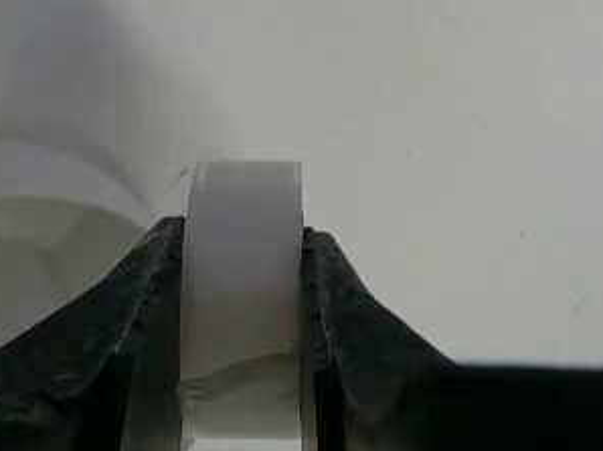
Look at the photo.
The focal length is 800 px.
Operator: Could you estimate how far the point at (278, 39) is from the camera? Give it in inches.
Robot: 14.6 inches
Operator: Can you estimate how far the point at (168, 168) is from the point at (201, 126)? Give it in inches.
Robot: 1.0 inches
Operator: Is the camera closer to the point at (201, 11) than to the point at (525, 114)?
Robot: yes
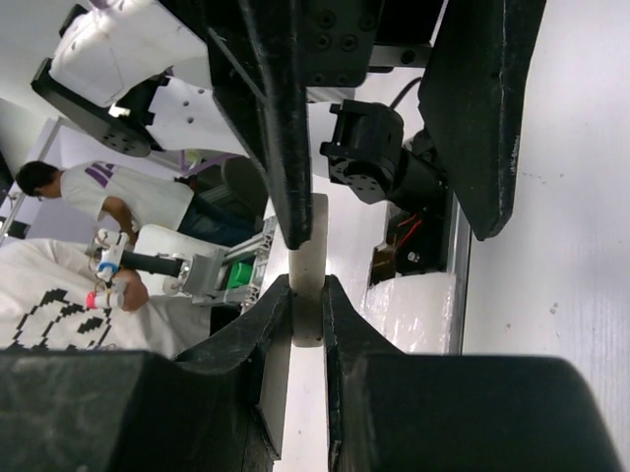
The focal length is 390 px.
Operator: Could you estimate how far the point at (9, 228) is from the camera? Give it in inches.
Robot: 102.7 inches
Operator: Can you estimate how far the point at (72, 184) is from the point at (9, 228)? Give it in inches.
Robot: 31.9 inches
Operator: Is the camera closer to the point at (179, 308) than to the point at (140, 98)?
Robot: no
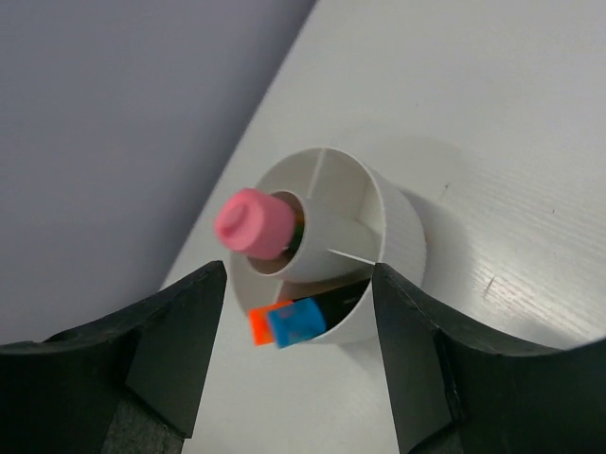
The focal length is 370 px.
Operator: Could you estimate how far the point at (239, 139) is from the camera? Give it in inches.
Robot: 22.0 inches
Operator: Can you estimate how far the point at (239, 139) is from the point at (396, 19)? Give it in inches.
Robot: 10.9 inches
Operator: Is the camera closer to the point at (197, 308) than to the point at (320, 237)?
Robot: yes
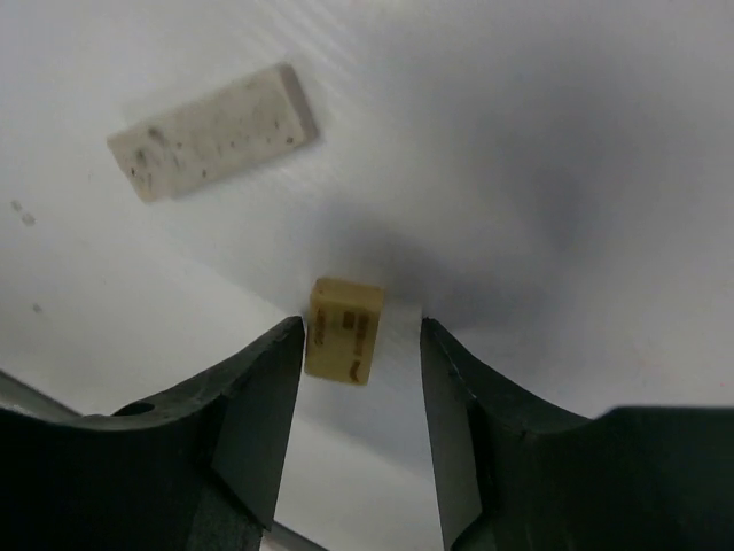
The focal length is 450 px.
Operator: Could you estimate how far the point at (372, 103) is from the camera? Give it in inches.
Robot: 4.6 inches
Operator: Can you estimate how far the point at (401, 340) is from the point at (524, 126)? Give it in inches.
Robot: 3.0 inches
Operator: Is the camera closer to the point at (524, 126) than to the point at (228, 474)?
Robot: no
